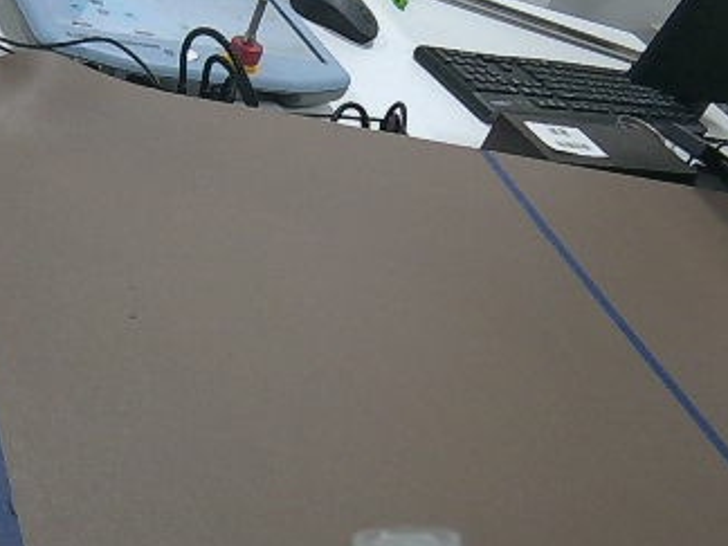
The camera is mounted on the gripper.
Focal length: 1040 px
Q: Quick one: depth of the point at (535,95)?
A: Depth: 1.214 m.
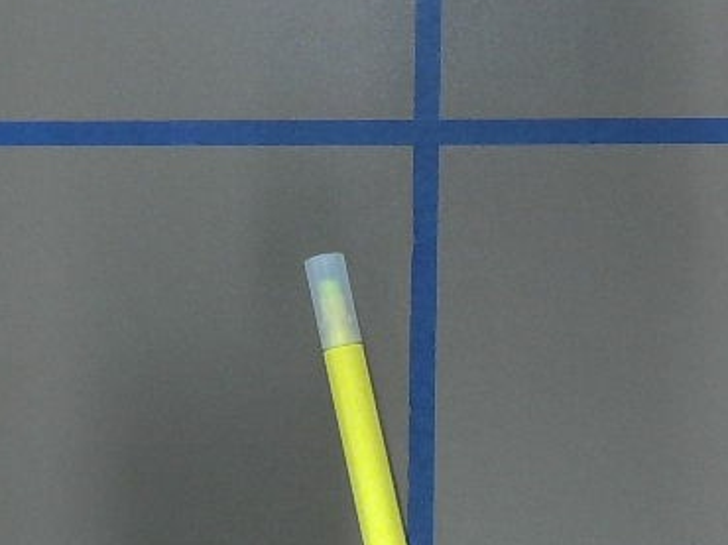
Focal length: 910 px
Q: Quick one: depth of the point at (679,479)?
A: Depth: 0.339 m.
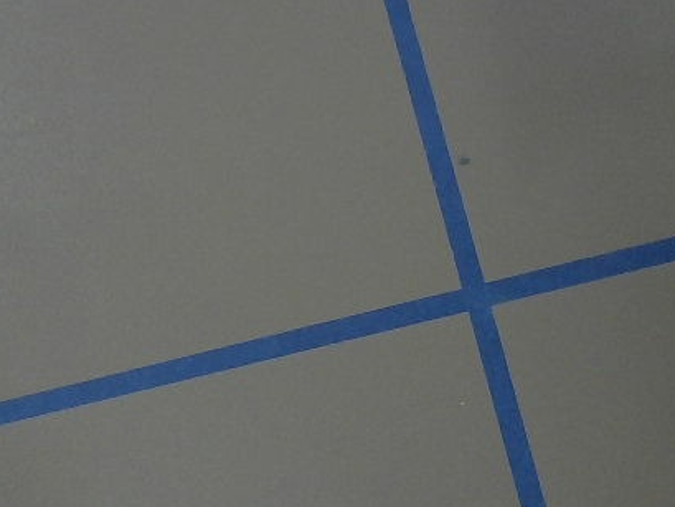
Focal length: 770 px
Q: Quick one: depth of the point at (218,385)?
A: Depth: 0.344 m.
